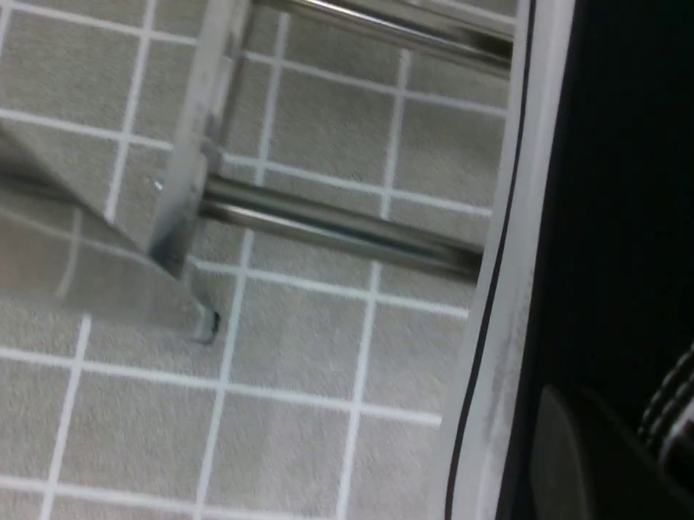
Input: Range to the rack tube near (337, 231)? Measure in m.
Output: 0.245
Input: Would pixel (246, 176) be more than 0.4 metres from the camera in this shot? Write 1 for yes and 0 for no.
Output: 0
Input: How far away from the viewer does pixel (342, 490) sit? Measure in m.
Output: 0.230
